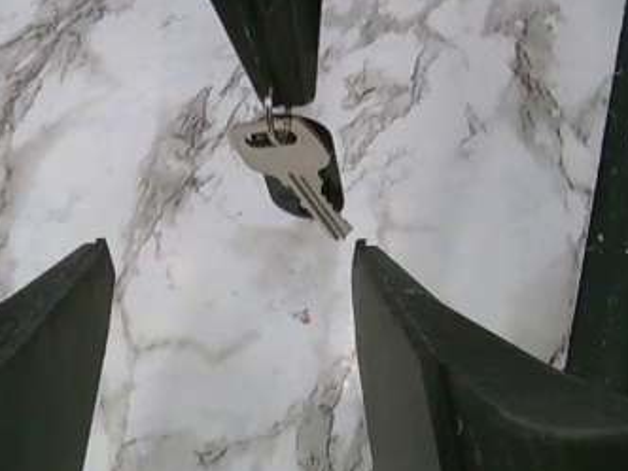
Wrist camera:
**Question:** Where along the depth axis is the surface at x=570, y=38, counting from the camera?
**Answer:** The depth is 15.6 in.

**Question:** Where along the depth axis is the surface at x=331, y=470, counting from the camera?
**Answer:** The depth is 11.6 in.

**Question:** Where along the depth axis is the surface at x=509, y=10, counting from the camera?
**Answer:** The depth is 16.3 in.

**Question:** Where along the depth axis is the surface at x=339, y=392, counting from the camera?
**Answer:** The depth is 12.2 in.

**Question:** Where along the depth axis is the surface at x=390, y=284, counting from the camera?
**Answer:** The depth is 4.9 in.

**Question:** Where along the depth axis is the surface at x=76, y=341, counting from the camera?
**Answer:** The depth is 4.8 in.

